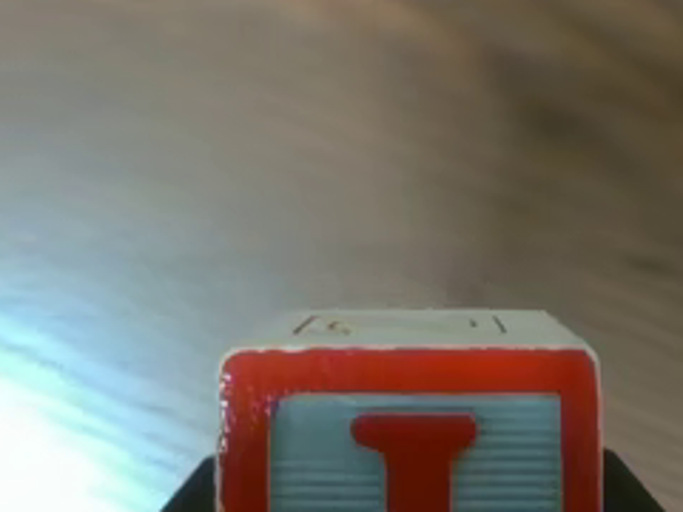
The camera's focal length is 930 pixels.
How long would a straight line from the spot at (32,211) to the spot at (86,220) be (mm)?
11 millimetres.
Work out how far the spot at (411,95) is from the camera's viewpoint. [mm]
185 millimetres.
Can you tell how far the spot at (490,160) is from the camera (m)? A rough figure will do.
0.19 metres.
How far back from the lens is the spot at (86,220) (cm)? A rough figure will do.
19 centimetres.
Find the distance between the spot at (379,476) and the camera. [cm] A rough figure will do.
7 centimetres.
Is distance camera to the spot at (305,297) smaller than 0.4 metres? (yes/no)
Yes.
